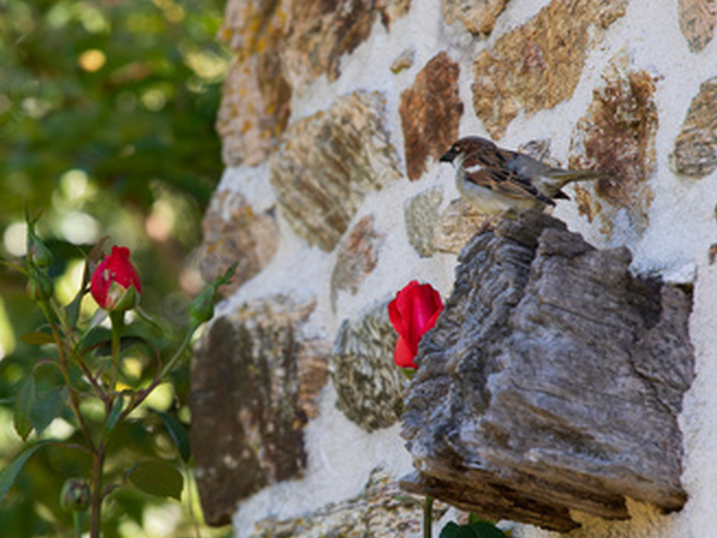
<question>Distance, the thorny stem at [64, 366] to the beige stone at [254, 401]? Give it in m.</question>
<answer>0.30 metres</answer>
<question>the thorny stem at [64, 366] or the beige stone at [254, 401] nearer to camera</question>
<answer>the thorny stem</answer>
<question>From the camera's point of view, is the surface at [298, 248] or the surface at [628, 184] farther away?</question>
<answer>the surface at [298, 248]</answer>
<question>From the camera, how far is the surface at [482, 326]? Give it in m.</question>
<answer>1.27 metres</answer>
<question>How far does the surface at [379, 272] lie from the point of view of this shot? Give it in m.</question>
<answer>1.61 metres</answer>
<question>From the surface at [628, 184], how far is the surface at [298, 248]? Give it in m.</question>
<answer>0.50 metres</answer>
